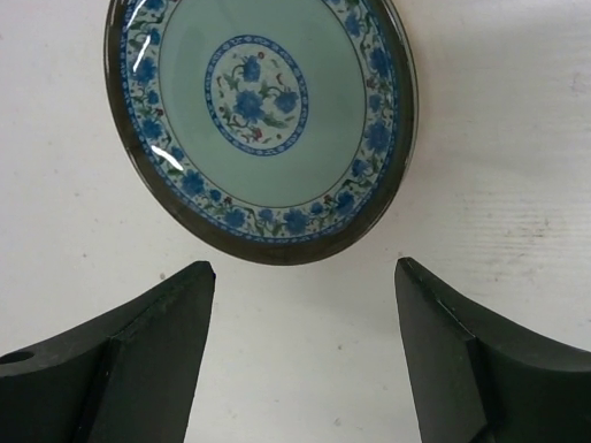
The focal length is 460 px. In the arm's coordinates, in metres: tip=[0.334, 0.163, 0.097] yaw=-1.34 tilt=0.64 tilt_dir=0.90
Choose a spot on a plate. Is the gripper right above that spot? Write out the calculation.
Plate: pixel (260, 68)
Where the gripper would land: (358, 213)
Error right in the image ≈ -0.048 m
Error up in the image ≈ 0.057 m
Image right, in the arm's axes = (cos(yaw), sin(yaw)) = (cos(-1.34), sin(-1.34)) = (0.229, -0.973)
Image up, in the arm's axes = (-sin(yaw), cos(yaw)) = (0.973, 0.229)
Move = error right · image right + error up · image up = -0.048 · (0.229, -0.973) + 0.057 · (0.973, 0.229) = (0.044, 0.060) m
Target = tip + move = (0.334, 0.163) + (0.044, 0.060) = (0.378, 0.223) m
Length of the move = √(0.044² + 0.060²) = 0.074 m
Lined up (within 0.02 m)? 0.074 ≥ 0.02, so no
